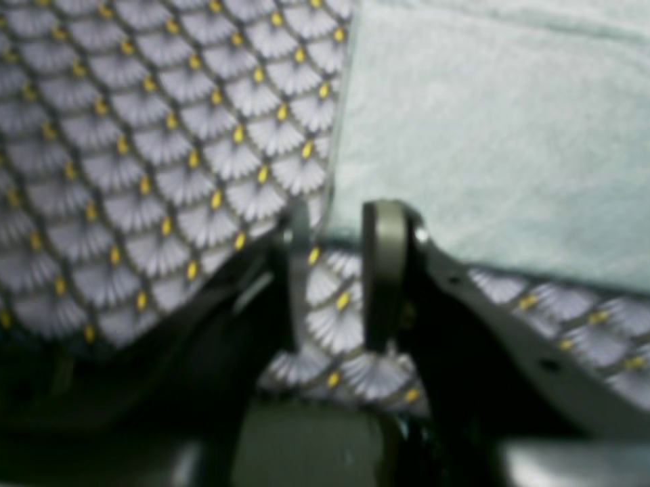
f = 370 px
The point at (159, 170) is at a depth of 20 centimeters.
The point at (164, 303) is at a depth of 18 centimeters.
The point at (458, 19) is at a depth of 23 centimeters.
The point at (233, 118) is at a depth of 21 centimeters.
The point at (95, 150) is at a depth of 20 centimeters.
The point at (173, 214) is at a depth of 19 centimeters.
